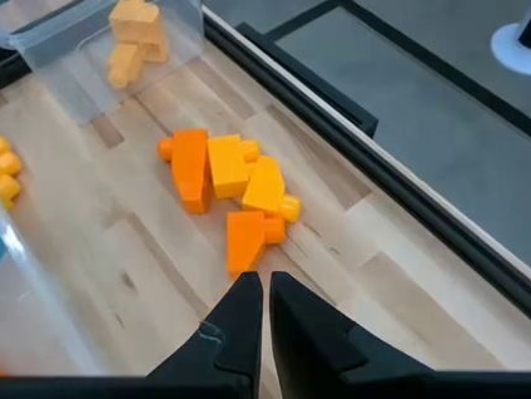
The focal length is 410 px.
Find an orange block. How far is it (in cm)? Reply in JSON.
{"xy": [256, 230], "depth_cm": 40.3}
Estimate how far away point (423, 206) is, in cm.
42.1
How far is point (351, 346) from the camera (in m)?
0.066
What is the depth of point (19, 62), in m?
0.572
